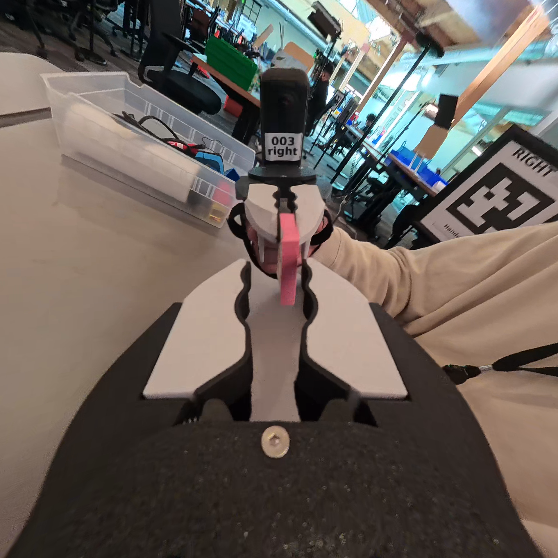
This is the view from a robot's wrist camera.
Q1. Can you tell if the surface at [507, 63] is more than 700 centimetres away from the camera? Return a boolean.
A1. false

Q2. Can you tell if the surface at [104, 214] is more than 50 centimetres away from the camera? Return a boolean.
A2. false

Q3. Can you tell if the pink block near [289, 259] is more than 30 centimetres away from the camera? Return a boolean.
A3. false

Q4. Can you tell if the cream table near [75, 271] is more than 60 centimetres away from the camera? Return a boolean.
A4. false

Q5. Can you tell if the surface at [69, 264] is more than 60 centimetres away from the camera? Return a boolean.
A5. false

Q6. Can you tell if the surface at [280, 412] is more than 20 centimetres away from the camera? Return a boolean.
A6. true

